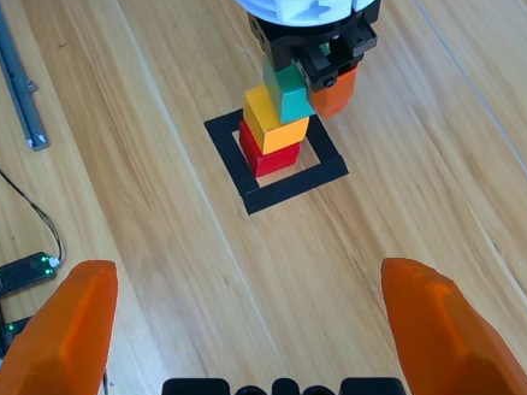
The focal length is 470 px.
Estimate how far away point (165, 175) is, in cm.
43.7
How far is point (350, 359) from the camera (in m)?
0.397
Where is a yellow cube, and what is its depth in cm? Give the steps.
Location: (273, 136)
Endpoints: (260, 85), (289, 144)
Apparent span = √((289 - 260)² + (144 - 85)²) = 66 px
Actual span ≈ 5.4 cm
Distance from the camera = focal length · actual span / apparent span = 470 · 5.4 / 66 = 38.5 cm
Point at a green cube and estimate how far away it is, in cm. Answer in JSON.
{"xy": [286, 88], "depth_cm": 30.5}
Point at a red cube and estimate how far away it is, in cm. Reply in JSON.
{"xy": [262, 164], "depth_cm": 41.4}
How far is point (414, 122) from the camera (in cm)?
45.2
